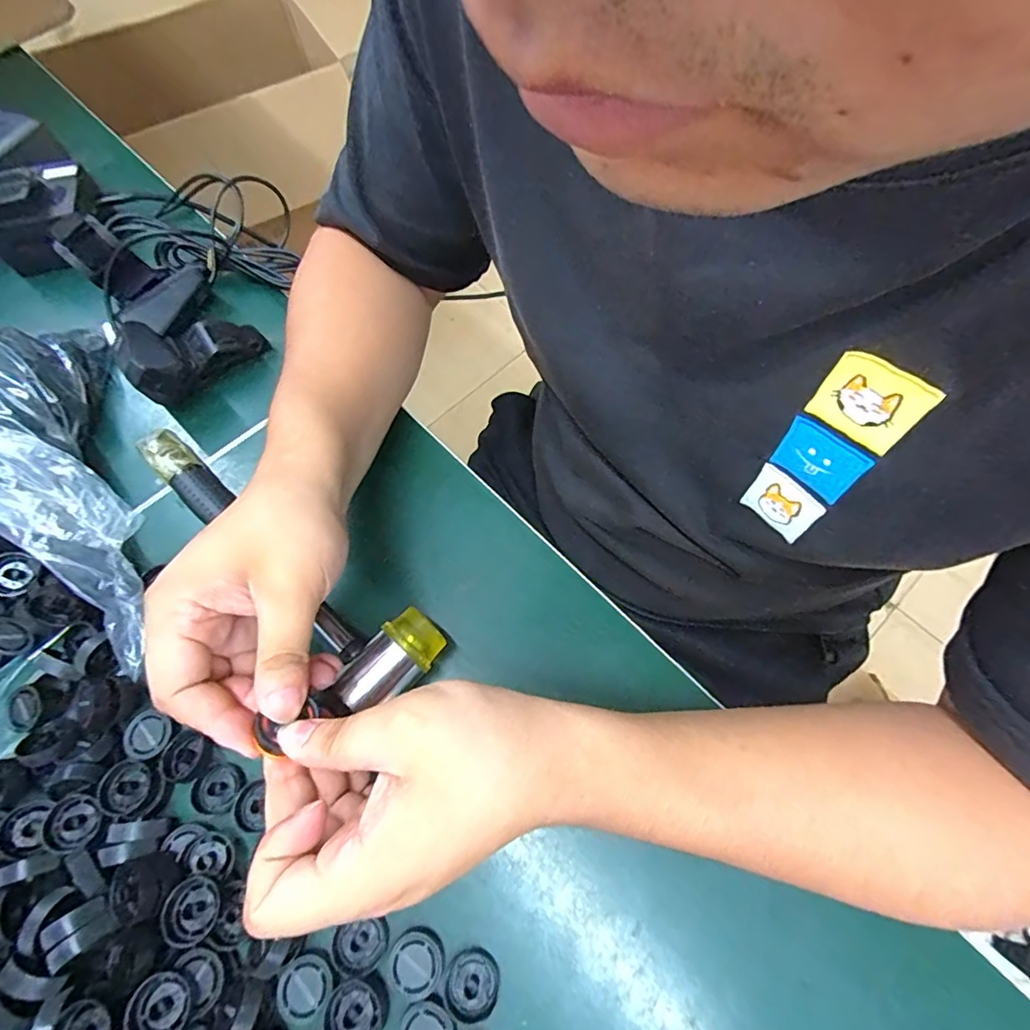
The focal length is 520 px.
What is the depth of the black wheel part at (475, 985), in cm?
24.3
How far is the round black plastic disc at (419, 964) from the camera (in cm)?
24.3
